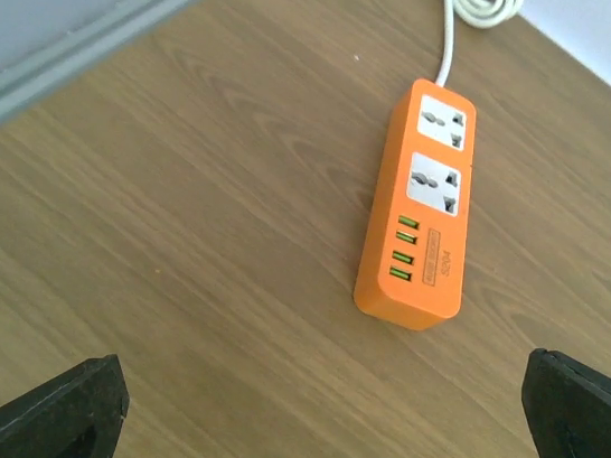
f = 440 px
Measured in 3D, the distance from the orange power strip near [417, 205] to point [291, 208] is 3 inches.
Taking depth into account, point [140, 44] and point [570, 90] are 14 inches apart.
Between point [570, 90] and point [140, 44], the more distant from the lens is point [570, 90].
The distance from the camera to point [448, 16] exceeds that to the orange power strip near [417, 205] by 5 inches.
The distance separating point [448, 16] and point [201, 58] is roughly 9 inches.
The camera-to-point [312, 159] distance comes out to 11 inches.
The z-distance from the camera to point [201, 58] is 11 inches.
